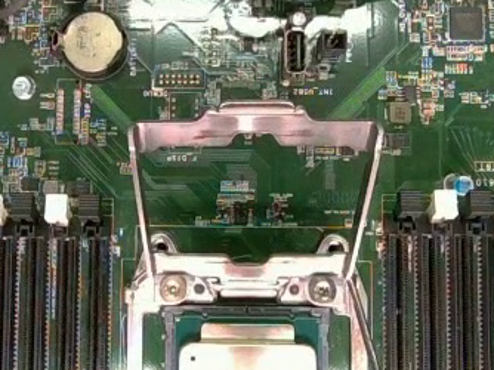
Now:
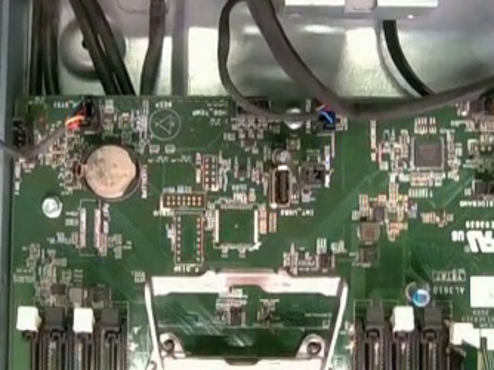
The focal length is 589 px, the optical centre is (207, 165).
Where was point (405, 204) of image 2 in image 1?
[441, 82]
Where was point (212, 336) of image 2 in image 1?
[212, 236]
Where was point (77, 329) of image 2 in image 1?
[50, 220]
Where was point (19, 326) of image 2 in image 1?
out of view
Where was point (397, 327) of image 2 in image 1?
[436, 215]
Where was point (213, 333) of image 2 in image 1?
[214, 233]
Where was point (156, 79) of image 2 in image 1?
out of view
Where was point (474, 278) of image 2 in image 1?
out of view
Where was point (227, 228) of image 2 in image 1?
hidden
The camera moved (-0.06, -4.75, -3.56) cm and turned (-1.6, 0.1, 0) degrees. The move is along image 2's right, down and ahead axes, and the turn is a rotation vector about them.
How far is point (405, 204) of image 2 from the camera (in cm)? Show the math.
In image 1: (441, 82)
Lens distortion: small
With the camera's turn undone = (441, 82) rotated by (1.6, -0.1, 0) degrees = (441, 65)
Parallax in y = 65 - 204 = -139 px
Pixels from centre = 65 - 165 = -100 px
Depth = (focal length · move down - pixels from centre · move ahead) / parallax = (589 · (-4.75) - (-100) · (-3.56)) / (-139) = (-2797.75 - 356) / (-139) = -3153.75 / (-139) = 22.7 cm
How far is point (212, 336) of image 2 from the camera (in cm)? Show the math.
In image 1: (212, 236)
Lens distortion: small
With the camera's turn undone = (212, 236) rotated by (1.6, -0.1, 0) degrees = (211, 219)
Parallax in y = 219 - 336 = -117 px
Pixels from centre = 219 - 165 = 54 px
Depth = (focal length · move down - pixels from centre · move ahead) / parallax = (589 · (-4.75) - 54 · (-3.56)) / (-117) = (-2797.75 - (-192.24)) / (-117) = -2605.51 / (-117) = 22.3 cm
